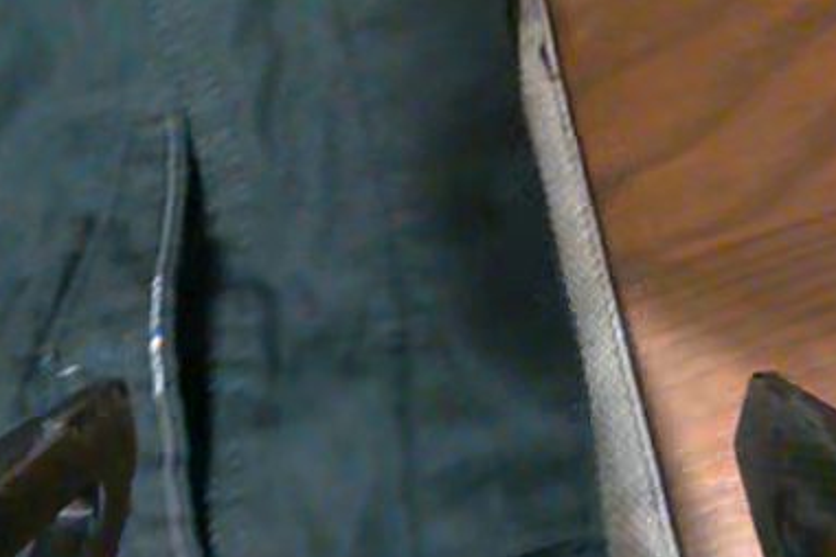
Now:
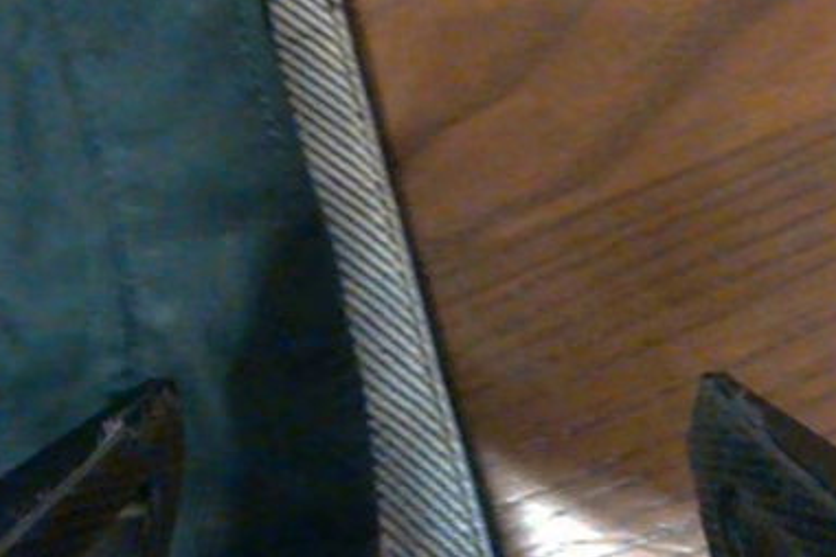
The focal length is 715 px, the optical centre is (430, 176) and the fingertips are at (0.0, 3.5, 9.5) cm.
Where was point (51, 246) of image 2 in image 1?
[341, 240]
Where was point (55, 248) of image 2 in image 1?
[345, 242]
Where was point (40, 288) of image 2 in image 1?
[332, 269]
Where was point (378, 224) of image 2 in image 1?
[585, 239]
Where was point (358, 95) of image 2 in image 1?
[572, 145]
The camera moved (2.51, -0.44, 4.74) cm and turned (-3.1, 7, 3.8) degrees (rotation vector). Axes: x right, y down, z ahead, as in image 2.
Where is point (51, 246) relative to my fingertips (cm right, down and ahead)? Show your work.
Match in image 1: (341, 240)
Lens distortion: small
Without the rotation = (341, 240) rotated by (3.1, -7, -3.8) degrees = (254, 211)
Disparity in x = 254 − 51 = 203 px
Pixels from centre = 254 − 430 = -176 px
Depth = (focal length × move right − pixels from centre × move ahead) / disparity = (715 × 2.51 − (-176) × 4.74) / 203 = (1794.65 − (-834.24)) / 203 = 2628.89 / 203 = 13.0 cm
Right of the camera = (x − centre x) × depth / focal length = (51 − 430) × 13.0 / 715 = -6.9 cm
Down from the camera = (y − centre y) × depth / focal length = (246 − 176) × 13.0 / 715 = 1.3 cm
From the fingertips = (right, down, depth) − fingertips = (-6.9, 1.3, 13.0) − (0.0, 3.5, 9.5) = (-6.9, -2.2, 3.5) cm
Would closing now pinch that exact spot? no
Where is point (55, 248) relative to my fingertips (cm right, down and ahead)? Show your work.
Match in image 1: (345, 242)
Lens distortion: small
Without the rotation = (345, 242) rotated by (3.1, -7, -3.8) degrees = (259, 213)
Disparity in x = 259 − 55 = 204 px
Pixels from centre = 259 − 430 = -171 px
Depth = (focal length × move right − pixels from centre × move ahead) / disparity = (715 × 2.51 − (-171) × 4.74) / 204 = (1794.65 − (-810.54)) / 204 = 2605.19 / 204 = 12.8 cm
Right of the camera = (x − centre x) × depth / focal length = (55 − 430) × 12.8 / 715 = -6.7 cm
Down from the camera = (y − centre y) × depth / focal length = (248 − 176) × 12.8 / 715 = 1.3 cm
From the fingertips = (right, down, depth) − fingertips = (-6.7, 1.3, 12.8) − (0.0, 3.5, 9.5) = (-6.7, -2.2, 3.3) cm
Would closing now pinch that exact spot? no
